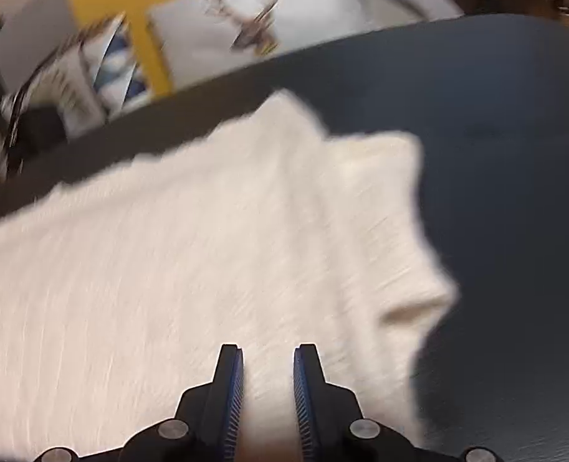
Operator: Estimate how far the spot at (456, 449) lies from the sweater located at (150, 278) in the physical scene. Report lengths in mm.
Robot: 174
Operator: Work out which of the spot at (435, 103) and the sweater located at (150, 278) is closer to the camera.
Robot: sweater located at (150, 278)
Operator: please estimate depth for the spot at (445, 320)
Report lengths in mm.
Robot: 158
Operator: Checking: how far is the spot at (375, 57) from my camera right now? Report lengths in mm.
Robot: 390
